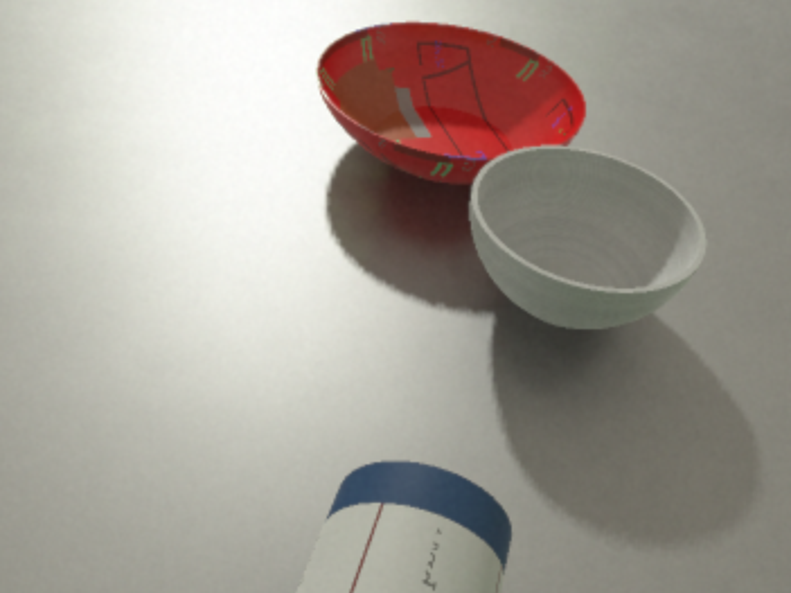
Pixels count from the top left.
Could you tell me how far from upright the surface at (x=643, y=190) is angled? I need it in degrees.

about 10 degrees

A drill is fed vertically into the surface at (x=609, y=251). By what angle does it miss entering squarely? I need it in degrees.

about 45 degrees

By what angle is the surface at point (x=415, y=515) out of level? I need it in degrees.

about 2 degrees

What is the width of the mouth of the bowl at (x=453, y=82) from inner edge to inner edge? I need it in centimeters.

about 14.5 centimeters

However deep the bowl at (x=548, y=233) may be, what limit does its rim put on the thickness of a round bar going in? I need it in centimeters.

about 10.0 centimeters

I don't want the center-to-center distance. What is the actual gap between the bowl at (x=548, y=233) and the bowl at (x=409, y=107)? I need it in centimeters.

about 0.5 centimeters

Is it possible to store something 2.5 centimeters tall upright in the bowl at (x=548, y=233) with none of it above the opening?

yes

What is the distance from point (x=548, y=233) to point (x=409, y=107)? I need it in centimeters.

about 14.0 centimeters

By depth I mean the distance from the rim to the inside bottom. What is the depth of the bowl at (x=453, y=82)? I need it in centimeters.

about 3.6 centimeters

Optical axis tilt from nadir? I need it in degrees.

about 48 degrees

